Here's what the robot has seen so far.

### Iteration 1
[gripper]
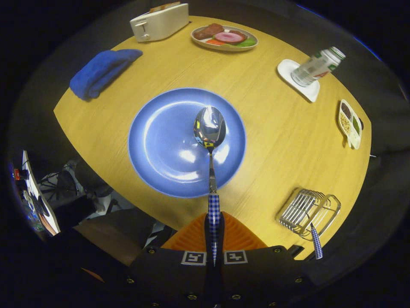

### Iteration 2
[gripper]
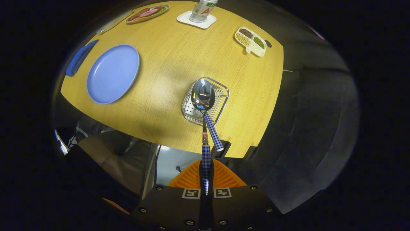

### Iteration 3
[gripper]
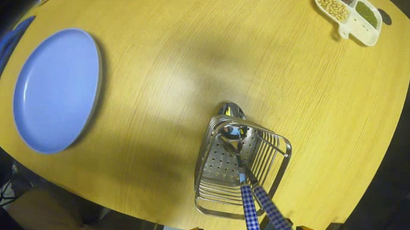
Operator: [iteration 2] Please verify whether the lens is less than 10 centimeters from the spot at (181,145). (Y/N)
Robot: N
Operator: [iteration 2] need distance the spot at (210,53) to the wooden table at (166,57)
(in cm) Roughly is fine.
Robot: 13 centimeters
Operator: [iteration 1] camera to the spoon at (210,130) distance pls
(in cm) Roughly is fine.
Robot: 19 centimeters
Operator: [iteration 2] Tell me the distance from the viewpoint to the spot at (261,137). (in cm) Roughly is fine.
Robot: 41 centimeters
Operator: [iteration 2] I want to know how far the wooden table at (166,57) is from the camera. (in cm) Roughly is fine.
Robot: 23 centimeters
